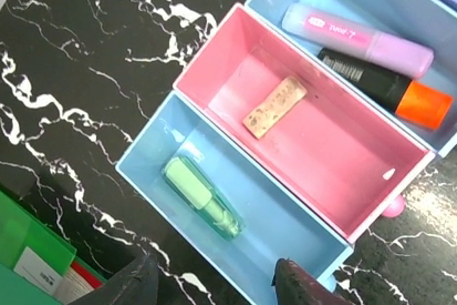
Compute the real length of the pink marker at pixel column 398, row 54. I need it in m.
approximately 0.118 m
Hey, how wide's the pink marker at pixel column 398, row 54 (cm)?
approximately 2.2 cm
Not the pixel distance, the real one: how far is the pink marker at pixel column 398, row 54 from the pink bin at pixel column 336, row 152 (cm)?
approximately 8.4 cm
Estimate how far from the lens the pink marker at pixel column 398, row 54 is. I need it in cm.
approximately 31.7 cm
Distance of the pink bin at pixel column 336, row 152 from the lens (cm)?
approximately 34.5 cm
